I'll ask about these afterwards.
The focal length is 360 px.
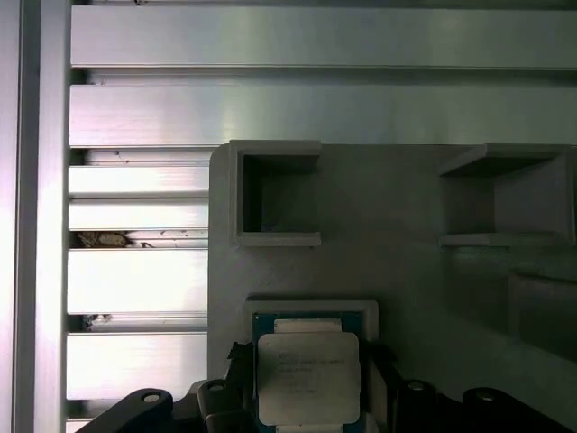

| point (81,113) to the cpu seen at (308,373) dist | 16.0 centimetres |
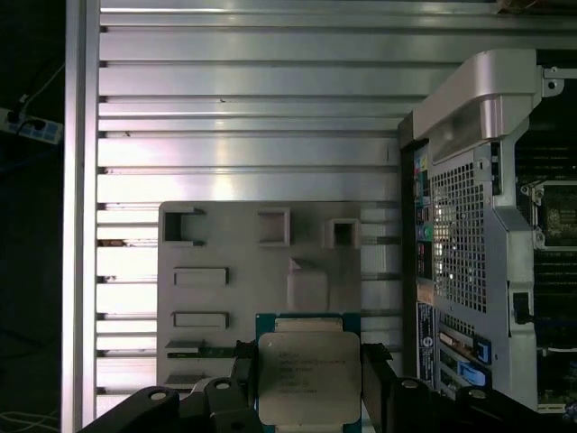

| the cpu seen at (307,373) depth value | 14.2 centimetres |
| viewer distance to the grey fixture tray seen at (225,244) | 38.2 centimetres |
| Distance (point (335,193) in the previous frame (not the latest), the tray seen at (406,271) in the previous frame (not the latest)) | 4.9 centimetres |
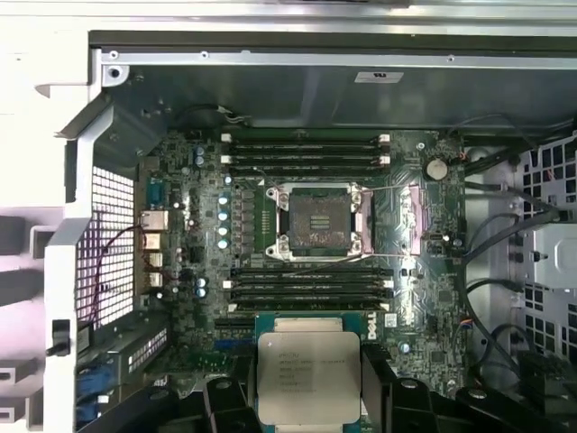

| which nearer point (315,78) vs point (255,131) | point (315,78) |
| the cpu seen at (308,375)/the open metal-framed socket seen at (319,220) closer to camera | the cpu |
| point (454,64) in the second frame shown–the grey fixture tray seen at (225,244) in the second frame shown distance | 32.7 centimetres |
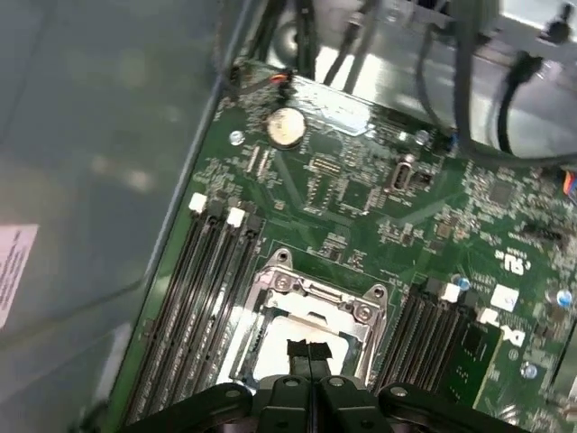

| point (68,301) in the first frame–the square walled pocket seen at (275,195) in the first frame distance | 11.0 centimetres |
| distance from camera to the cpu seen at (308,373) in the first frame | 14.3 centimetres |
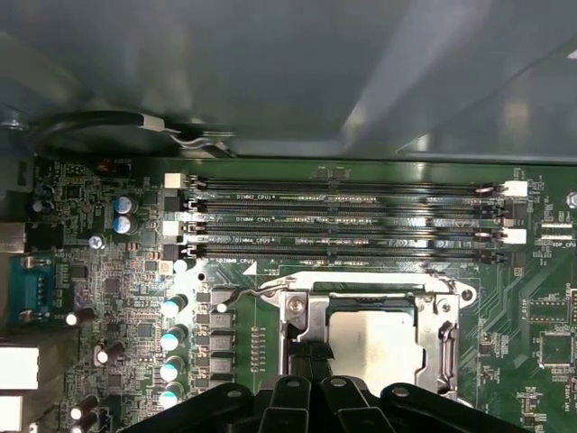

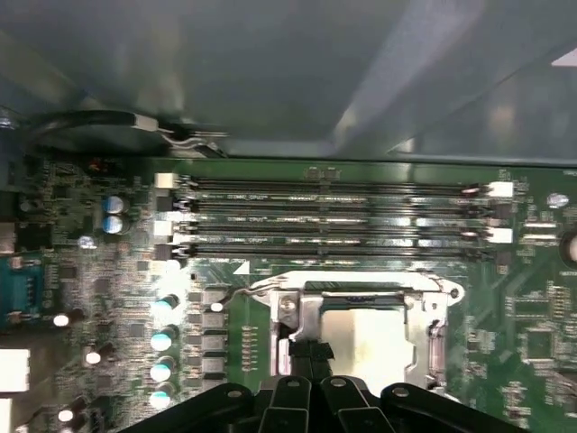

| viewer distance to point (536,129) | 12.1 centimetres |
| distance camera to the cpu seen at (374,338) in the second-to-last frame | 16.4 centimetres |
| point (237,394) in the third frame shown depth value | 10.1 centimetres |
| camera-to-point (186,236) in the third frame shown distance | 34.3 centimetres |
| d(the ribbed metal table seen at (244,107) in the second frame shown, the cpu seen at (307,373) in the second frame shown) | 31.9 centimetres |
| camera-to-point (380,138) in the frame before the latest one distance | 14.1 centimetres |
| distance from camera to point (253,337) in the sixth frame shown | 17.3 centimetres |
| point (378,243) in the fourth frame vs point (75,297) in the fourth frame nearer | point (75,297) in the fourth frame |
